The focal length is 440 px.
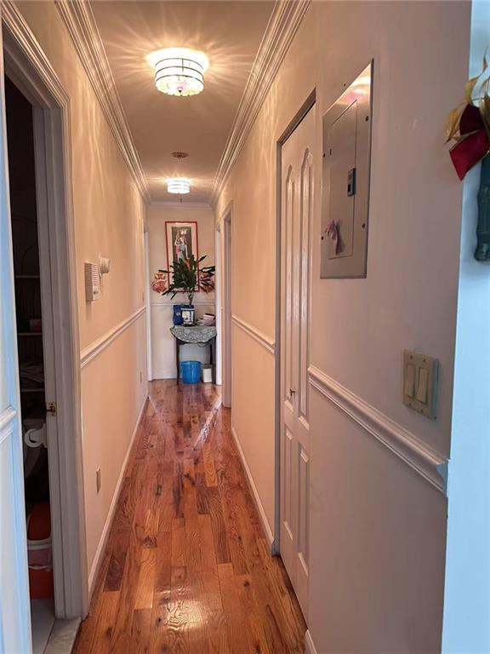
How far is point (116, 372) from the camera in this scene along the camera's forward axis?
298 cm

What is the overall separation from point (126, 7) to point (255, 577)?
249 centimetres

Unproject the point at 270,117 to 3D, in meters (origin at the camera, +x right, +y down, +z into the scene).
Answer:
(0.13, -1.07, 2.25)

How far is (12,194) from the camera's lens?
2502 millimetres

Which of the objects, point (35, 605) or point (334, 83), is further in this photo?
point (35, 605)

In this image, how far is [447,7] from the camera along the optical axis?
740 millimetres

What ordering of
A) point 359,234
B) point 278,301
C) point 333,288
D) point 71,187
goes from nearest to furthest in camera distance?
point 359,234 → point 333,288 → point 71,187 → point 278,301

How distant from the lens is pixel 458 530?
2.49 ft

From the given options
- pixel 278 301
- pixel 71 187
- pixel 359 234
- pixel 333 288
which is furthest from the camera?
pixel 278 301

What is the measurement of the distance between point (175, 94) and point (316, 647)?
2406 millimetres

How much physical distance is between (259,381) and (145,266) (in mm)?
3588

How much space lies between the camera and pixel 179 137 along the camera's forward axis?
318 centimetres

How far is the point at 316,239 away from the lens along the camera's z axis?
1.50 meters

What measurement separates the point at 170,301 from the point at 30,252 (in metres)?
3.60

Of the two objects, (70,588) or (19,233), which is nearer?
(70,588)

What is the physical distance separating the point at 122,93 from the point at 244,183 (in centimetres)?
100

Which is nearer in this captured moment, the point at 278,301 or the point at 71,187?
the point at 71,187

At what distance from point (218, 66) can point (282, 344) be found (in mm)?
1374

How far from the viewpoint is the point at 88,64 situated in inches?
79.3

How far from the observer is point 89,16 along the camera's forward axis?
1714 mm

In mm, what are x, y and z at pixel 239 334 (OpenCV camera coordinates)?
(-45, 59, 3576)

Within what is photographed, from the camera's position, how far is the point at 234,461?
345cm

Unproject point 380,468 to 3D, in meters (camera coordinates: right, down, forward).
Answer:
(0.32, 0.33, 1.02)
